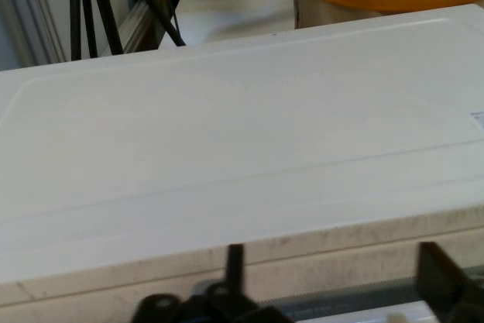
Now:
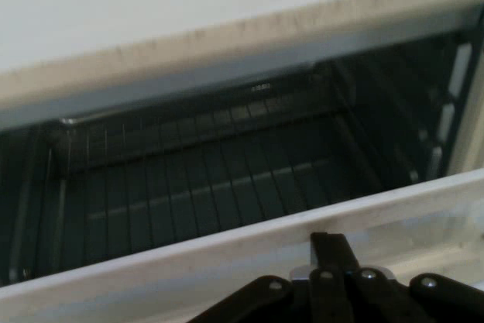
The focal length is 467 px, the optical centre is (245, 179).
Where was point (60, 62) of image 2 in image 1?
[158, 261]
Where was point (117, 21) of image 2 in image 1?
[209, 219]
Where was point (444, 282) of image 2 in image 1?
on the gripper
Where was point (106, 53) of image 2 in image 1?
[200, 255]
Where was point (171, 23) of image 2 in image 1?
[259, 228]
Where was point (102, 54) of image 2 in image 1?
[196, 255]
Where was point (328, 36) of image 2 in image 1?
[403, 245]
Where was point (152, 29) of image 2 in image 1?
[242, 232]
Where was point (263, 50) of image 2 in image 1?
[341, 254]
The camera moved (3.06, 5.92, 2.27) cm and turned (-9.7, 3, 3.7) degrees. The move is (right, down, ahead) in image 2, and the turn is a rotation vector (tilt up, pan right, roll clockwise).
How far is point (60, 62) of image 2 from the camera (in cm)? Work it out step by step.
Match in image 1: (158, 261)
Lens distortion: small
Without the rotation = (158, 261) rotated by (9.7, -3, -3.7) degrees = (137, 188)
Disparity in y = 188 − 62 = 126 px
Pixels from centre = 188 − 179 = 9 px
Depth = (focal length × move down − pixels from centre × move ahead) ÷ disparity = (467 × 5.92 − 9 × 2.27) ÷ 126 = (2764.64 − 20.43) ÷ 126 = 2744.21 ÷ 126 = 21.8 cm
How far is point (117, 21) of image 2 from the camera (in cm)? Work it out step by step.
Match in image 1: (209, 219)
Lens distortion: small
Without the rotation = (209, 219) rotated by (9.7, -3, -3.7) degrees = (184, 143)
Disparity in y = 143 − 21 = 122 px
Pixels from centre = 143 − 179 = -36 px
Depth = (focal length × move down − pixels from centre × move ahead) ÷ disparity = (467 × 5.92 − (-36) × 2.27) ÷ 122 = (2764.64 − (-81.72)) ÷ 122 = 2846.36 ÷ 122 = 23.3 cm
